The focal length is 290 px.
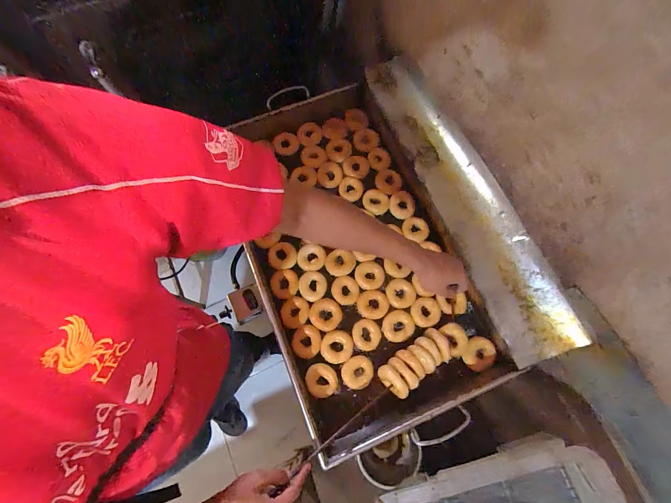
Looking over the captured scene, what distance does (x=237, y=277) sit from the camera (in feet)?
2.91

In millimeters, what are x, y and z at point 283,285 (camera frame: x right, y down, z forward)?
(-134, 88, 762)

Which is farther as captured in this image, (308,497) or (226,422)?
(226,422)

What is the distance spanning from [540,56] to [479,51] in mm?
117

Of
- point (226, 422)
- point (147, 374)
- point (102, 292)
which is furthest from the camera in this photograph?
point (226, 422)

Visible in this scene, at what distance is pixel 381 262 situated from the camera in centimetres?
76.0

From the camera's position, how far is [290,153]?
84.7 centimetres

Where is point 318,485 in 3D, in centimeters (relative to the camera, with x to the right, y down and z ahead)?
(-7.2, 96.5, 121.3)

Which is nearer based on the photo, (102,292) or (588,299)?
(102,292)

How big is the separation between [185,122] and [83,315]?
176mm

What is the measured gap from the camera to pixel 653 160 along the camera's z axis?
0.38 metres

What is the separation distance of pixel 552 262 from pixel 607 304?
0.379 feet

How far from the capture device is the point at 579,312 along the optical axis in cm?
57.9

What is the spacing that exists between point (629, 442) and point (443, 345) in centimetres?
38.3

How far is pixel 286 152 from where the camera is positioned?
85.1 centimetres

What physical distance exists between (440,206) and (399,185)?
12.9 cm

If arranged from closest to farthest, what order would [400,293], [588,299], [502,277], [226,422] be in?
1. [588,299]
2. [502,277]
3. [400,293]
4. [226,422]

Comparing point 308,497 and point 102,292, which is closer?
point 102,292

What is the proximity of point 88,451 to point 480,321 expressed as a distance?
71.6 centimetres

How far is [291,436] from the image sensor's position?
132.9 cm

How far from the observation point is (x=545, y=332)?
0.62 metres

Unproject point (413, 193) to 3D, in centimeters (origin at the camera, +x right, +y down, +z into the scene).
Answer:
(20.8, -15.4, 78.6)

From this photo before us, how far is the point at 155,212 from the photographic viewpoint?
237mm
